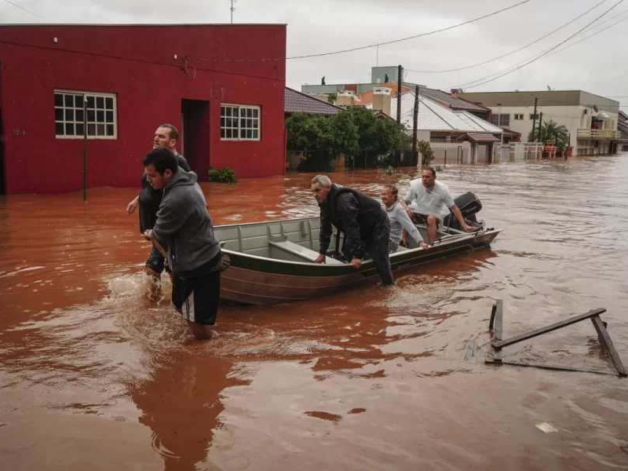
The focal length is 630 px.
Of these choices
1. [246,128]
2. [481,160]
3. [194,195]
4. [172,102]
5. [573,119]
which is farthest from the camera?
[573,119]

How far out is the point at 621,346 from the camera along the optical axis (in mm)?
6819

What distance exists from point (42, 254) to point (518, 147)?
54207 millimetres

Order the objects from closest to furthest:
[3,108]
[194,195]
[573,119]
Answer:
[194,195] → [3,108] → [573,119]

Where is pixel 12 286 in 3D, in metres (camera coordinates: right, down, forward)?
(-3.99, 0.68, 8.22)

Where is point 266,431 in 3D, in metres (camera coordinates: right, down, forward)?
(-0.35, 1.45, 4.63)

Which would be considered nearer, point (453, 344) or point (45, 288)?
point (453, 344)

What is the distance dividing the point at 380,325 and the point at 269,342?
4.90 ft

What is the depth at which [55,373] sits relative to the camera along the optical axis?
551 cm

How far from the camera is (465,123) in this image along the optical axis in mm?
51622

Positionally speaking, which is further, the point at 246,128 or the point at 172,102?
the point at 246,128

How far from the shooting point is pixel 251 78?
77.2 feet

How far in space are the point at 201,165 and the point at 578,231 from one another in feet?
43.3

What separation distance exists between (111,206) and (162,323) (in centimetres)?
954

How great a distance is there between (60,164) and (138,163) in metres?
2.71

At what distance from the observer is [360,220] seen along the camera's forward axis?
8353mm

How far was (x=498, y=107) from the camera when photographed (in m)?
75.7

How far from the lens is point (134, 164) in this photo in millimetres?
19465

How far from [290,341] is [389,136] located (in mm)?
29133

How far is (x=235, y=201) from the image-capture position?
1787cm

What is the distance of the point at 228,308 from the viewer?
7.66 m

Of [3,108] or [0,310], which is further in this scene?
[3,108]

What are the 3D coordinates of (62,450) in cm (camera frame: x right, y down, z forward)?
(-170, 145, 420)
